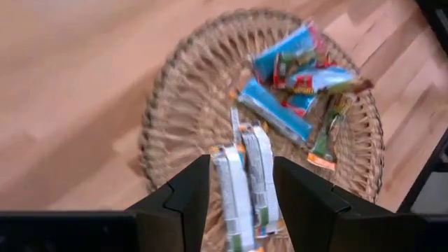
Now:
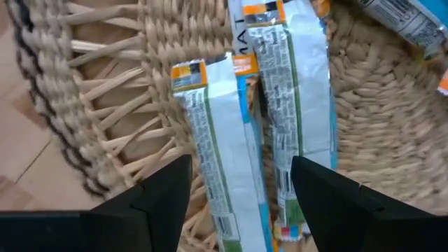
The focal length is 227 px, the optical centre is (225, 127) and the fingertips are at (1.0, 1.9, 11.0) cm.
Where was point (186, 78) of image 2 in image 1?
[217, 153]
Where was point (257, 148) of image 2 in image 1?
[247, 182]
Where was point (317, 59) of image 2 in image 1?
[267, 147]
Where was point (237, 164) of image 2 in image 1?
[239, 189]
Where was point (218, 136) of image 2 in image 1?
[232, 176]
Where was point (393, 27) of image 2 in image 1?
[288, 137]
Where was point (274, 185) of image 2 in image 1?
[252, 204]
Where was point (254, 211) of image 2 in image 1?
[247, 214]
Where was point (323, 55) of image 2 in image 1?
[269, 145]
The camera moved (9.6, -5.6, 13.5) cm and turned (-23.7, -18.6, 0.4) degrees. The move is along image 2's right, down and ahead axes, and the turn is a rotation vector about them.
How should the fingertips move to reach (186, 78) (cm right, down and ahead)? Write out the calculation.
Match in image 1: (217, 153)
Lens distortion: small
Corrected for the turn = (217, 153) rotated by (23.7, 18.6, -0.4) degrees = (295, 55)
Parallax in x = 295 - 186 = 109 px
Pixels from centre = 295 - 225 = 70 px
Depth = (focal length × move right - pixels from centre × move ahead) / parallax = (227 × 9.6 - 70 × 13.5) / 109 = (2179.2 - 945) / 109 = 1234.2 / 109 = 11.3 cm
Right of the camera = (x - centre x) × depth / focal length = (186 - 225) × 11.3 / 227 = -1.9 cm
Down from the camera = (y - centre y) × depth / focal length = (78 - 127) × 11.3 / 227 = -2.4 cm
From the fingertips = (right, down, depth) - fingertips = (-1.9, -2.4, 11.3) - (1.0, 1.9, 11.0) = (-2.9, -4.3, 0.3) cm
Between the fingers? no
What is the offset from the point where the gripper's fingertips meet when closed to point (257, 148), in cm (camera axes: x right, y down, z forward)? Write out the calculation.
Match in image 1: (247, 182)
Lens distortion: small
Corrected for the turn = (247, 182) rotated by (23.7, 18.6, -0.4) degrees = (327, 86)
Parallax in x = 327 - 257 = 70 px
Pixels from centre = 327 - 225 = 102 px
Depth = (focal length × move right - pixels from centre × move ahead) / parallax = (227 × 9.6 - 102 × 13.5) / 70 = (2179.2 - 1377) / 70 = 802.2 / 70 = 11.5 cm
Right of the camera = (x - centre x) × depth / focal length = (257 - 225) × 11.5 / 227 = 1.6 cm
Down from the camera = (y - centre y) × depth / focal length = (148 - 127) × 11.5 / 227 = 1.1 cm
From the fingertips = (right, down, depth) - fingertips = (1.6, 1.1, 11.5) - (1.0, 1.9, 11.0) = (0.6, -0.8, 0.5) cm
Between the fingers? maybe
